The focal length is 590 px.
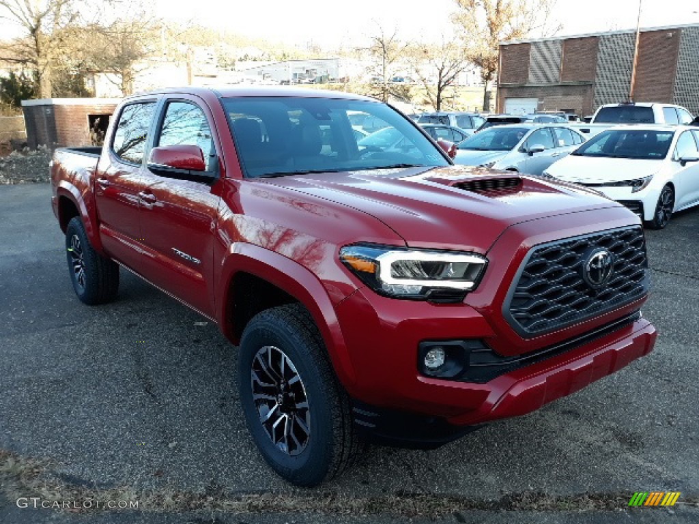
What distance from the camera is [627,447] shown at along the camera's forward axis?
3.14m

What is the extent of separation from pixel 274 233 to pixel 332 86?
48.1 metres

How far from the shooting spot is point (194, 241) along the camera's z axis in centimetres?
338

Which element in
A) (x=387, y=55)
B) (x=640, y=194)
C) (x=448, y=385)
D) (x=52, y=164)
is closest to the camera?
(x=448, y=385)

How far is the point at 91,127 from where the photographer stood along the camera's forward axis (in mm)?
21094

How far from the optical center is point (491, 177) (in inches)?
122

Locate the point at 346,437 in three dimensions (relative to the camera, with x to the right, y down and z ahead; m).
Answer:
(-0.01, 0.75, 2.53)

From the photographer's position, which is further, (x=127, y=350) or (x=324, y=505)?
(x=127, y=350)

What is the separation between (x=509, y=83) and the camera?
43.1 m

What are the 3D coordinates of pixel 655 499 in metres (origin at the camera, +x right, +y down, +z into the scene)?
(1.41, 1.09, 2.73)

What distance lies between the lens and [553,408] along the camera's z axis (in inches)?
140

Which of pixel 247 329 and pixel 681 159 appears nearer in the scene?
pixel 247 329

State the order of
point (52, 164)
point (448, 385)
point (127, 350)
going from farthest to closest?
point (52, 164) → point (127, 350) → point (448, 385)

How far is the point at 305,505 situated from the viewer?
8.78ft

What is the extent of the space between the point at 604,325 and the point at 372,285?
46.8 inches

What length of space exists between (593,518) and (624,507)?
0.19m

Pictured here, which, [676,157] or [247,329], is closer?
[247,329]

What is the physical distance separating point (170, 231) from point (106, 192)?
1231 mm

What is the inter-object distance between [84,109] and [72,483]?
2046cm

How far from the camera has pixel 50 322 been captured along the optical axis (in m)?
5.03

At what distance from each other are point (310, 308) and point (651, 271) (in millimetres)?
5365

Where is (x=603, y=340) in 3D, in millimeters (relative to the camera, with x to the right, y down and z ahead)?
(1164, 359, 2721)

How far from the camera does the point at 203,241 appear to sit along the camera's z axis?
3281 mm
